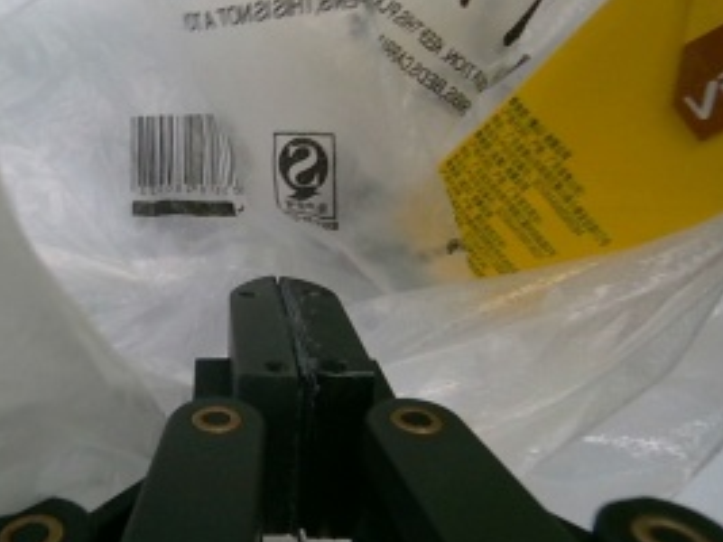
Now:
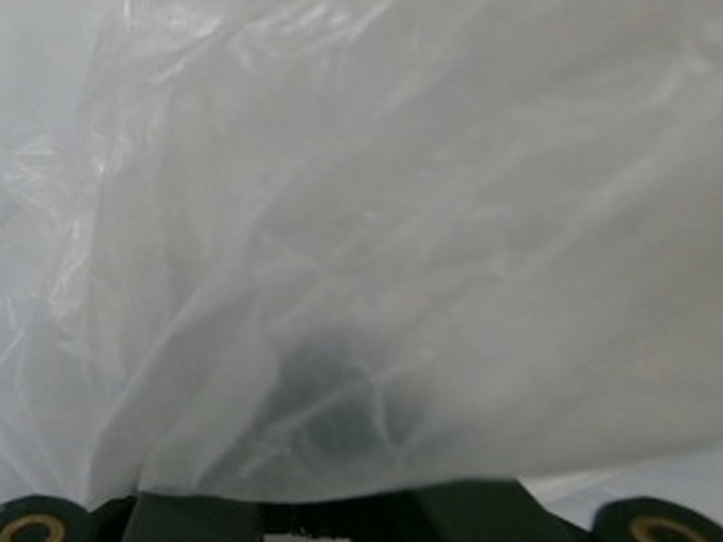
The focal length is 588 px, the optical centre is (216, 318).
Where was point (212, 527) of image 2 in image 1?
on the gripper
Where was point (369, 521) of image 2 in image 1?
on the gripper
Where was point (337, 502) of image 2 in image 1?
on the gripper
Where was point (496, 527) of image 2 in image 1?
on the gripper
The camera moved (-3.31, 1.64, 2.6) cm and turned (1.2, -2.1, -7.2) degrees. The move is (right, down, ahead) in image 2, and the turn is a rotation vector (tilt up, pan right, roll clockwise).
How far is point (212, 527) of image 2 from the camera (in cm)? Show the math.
Same point in image 1: it moves with the camera, so can't triangulate
Depth by eye ~ 5.9 cm
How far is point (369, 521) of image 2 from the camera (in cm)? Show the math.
Same point in image 1: it moves with the camera, so can't triangulate
Depth by eye ~ 7.6 cm
